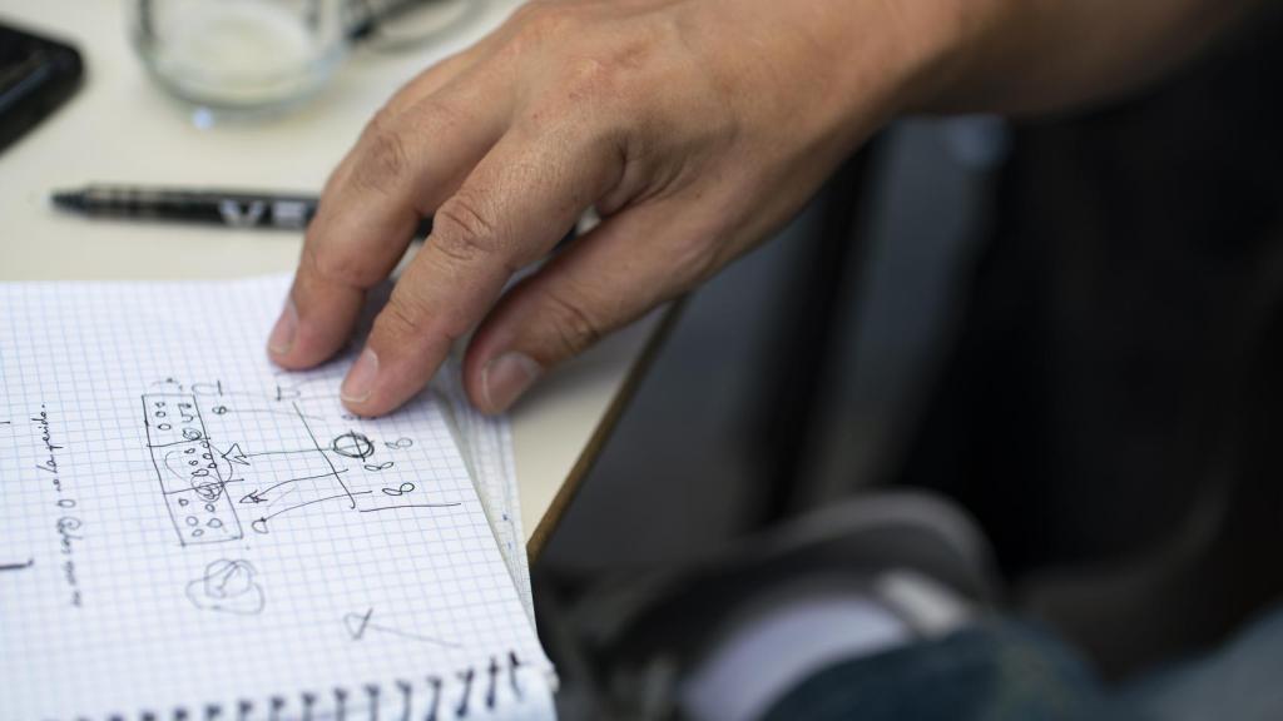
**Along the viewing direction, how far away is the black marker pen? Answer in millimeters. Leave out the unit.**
581

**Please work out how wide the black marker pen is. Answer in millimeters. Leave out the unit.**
10

